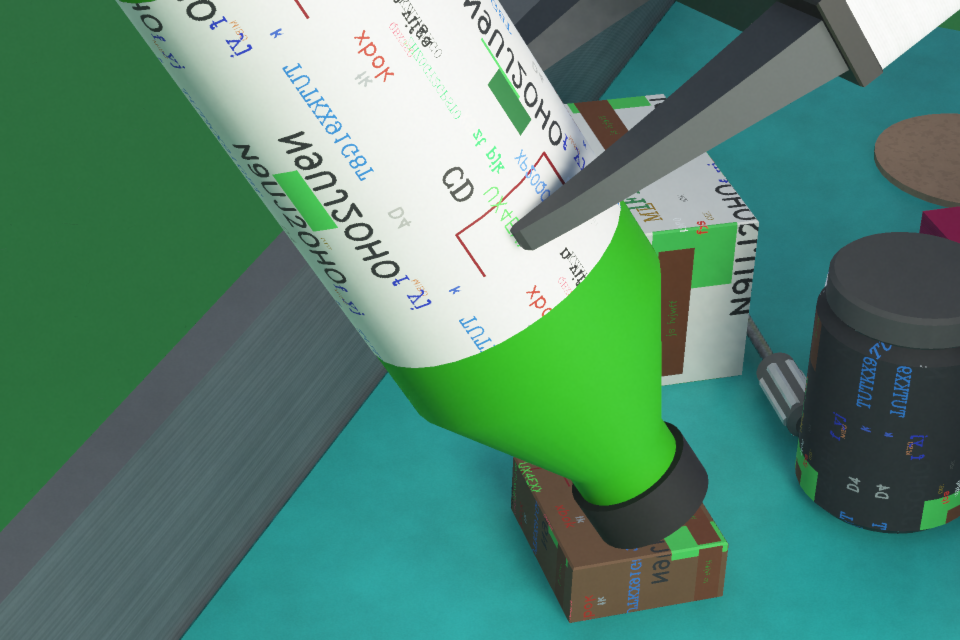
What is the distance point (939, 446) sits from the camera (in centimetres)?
93.5

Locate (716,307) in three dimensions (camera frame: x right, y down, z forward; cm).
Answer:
(10.8, -0.6, 103.6)

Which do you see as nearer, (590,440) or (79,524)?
(590,440)

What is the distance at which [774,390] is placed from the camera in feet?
3.375

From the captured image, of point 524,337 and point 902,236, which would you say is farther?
point 902,236

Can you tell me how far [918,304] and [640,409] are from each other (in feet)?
1.399

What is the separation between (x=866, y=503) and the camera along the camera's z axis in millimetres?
952

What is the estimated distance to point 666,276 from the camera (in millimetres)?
1019

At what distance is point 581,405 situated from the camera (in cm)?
49.5

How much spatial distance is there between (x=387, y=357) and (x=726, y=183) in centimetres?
56.8

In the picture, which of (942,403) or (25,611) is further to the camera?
(942,403)

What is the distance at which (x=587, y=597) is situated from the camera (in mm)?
903

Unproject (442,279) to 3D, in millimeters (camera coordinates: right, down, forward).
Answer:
(-8, -8, 472)

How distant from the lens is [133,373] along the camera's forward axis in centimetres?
228.7

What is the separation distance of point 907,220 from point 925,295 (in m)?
0.277

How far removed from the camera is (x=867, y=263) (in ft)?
3.081

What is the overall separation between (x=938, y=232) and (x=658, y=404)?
642 mm
